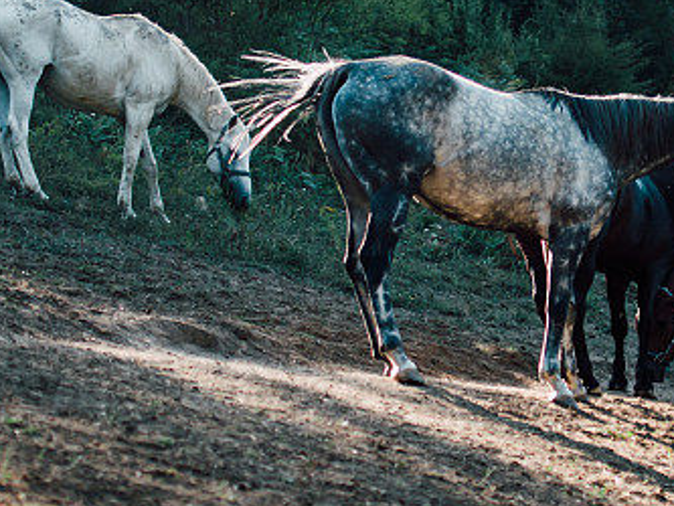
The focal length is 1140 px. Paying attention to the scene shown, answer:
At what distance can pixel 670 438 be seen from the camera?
6.47 metres

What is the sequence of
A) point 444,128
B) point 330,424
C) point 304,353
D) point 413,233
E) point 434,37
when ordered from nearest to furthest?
point 330,424
point 444,128
point 304,353
point 413,233
point 434,37

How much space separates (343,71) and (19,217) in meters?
4.37

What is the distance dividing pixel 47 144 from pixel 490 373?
6497 mm

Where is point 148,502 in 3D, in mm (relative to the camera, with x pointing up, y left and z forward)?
(-803, 599, 3693)

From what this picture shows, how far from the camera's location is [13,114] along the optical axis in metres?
11.5

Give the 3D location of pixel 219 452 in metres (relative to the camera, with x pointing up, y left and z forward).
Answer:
(-0.76, 0.44, 4.39)

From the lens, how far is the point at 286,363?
25.3 feet

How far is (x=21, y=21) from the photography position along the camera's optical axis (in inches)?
457

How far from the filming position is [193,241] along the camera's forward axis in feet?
37.0

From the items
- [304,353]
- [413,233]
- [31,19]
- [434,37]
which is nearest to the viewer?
[304,353]

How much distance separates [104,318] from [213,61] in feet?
30.0

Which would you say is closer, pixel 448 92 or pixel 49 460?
pixel 49 460

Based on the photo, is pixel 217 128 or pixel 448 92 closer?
pixel 448 92

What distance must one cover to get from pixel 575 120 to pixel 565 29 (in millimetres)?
15204

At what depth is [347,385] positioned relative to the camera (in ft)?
21.6

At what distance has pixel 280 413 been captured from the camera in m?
5.21

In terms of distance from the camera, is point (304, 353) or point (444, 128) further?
point (304, 353)

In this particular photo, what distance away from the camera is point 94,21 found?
1210 cm

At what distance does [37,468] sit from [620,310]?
20.1ft

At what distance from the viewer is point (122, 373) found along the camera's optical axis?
5.45 meters

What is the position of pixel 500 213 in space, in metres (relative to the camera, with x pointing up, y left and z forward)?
(0.25, -1.04, 7.13)

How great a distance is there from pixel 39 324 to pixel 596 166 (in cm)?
365
